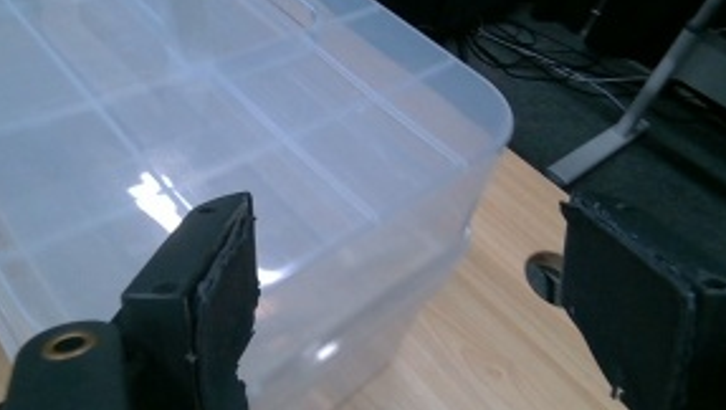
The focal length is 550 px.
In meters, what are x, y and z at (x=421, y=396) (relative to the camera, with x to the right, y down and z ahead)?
(0.034, 0.110, 0.318)

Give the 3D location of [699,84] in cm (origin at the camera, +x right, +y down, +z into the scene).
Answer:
(90.6, -32.4, 146.2)

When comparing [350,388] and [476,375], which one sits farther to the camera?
[476,375]

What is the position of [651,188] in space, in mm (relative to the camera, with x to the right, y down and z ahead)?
(813, -47, 1541)

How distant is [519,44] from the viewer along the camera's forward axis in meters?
1.918

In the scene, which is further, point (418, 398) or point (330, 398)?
point (418, 398)

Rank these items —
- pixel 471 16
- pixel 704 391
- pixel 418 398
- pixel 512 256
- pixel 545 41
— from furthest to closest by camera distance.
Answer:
pixel 545 41, pixel 471 16, pixel 512 256, pixel 418 398, pixel 704 391

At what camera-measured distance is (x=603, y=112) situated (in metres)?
1.739

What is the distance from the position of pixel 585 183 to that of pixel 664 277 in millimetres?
1542

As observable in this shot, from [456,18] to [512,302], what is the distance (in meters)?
1.507

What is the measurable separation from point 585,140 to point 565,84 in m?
0.271

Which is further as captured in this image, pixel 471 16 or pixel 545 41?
pixel 545 41

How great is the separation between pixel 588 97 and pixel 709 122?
431mm

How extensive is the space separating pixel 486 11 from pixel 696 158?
0.817 meters

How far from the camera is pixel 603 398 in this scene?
340 millimetres

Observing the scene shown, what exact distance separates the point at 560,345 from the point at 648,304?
1.002 feet

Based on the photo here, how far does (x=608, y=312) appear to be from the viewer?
0.288 ft

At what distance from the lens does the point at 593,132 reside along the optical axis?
1.663 metres

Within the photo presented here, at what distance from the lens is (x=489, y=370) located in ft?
1.107

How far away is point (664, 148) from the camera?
66.03 inches

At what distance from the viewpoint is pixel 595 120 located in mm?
1711

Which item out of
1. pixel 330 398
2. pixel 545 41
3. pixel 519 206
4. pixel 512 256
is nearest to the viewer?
pixel 330 398

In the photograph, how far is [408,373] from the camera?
326mm
